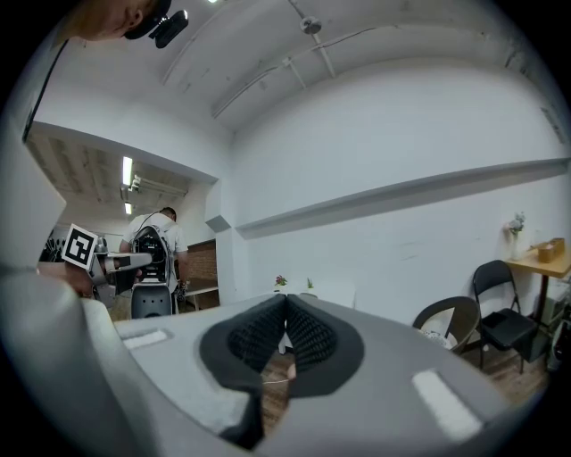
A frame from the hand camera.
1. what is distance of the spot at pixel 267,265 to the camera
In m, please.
1.48
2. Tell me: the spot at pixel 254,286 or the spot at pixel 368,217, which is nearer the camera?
spot at pixel 368,217
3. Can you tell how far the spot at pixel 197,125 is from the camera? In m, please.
1.41
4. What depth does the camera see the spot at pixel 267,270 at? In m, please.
1.47
